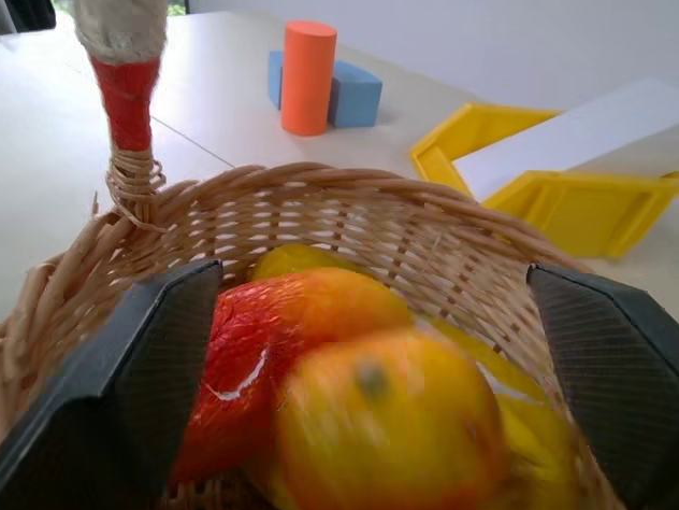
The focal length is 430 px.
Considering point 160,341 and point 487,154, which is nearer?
point 160,341

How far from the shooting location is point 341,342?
13.7cm

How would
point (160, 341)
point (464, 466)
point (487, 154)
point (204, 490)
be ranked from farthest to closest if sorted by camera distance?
point (487, 154), point (204, 490), point (464, 466), point (160, 341)

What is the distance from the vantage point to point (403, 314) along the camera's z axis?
16.1 cm

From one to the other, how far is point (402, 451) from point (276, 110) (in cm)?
42.3

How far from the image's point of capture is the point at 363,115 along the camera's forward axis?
442 mm

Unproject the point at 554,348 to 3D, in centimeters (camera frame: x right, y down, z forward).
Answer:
(4.7, 2.0, 9.2)

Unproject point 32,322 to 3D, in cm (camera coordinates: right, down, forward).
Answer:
(-8.4, 1.8, 11.3)

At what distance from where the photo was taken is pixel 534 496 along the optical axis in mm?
127

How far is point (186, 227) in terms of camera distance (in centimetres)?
17.6

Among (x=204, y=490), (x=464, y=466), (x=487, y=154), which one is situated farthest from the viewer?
(x=487, y=154)

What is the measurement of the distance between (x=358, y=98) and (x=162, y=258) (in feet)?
1.035

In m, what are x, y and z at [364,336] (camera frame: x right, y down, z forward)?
(0.008, 0.027, 0.143)

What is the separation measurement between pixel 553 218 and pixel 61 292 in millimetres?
294

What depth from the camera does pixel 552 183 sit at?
0.909 feet

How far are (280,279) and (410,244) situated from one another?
82 mm

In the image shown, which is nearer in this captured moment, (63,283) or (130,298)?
(130,298)

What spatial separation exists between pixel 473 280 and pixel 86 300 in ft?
0.533

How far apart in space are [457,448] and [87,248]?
0.406ft

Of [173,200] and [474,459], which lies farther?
[173,200]

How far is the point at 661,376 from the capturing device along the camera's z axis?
63mm

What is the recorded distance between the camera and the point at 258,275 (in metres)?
0.197

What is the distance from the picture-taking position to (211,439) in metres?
0.119
